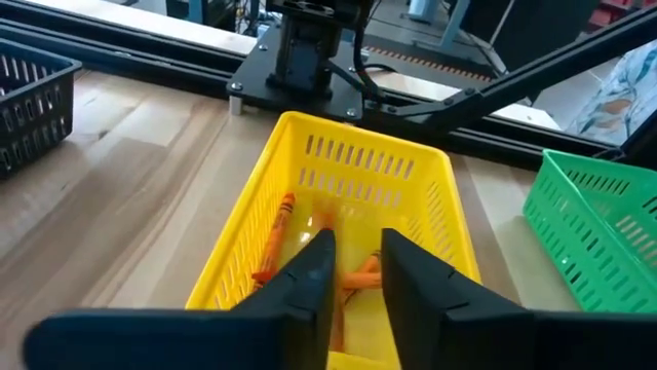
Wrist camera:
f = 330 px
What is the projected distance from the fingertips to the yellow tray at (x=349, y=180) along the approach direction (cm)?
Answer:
12.7 cm
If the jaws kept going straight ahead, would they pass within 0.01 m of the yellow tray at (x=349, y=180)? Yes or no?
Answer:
no
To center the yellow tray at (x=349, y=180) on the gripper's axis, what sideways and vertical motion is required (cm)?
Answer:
0.3 cm to the right, 2.0 cm down
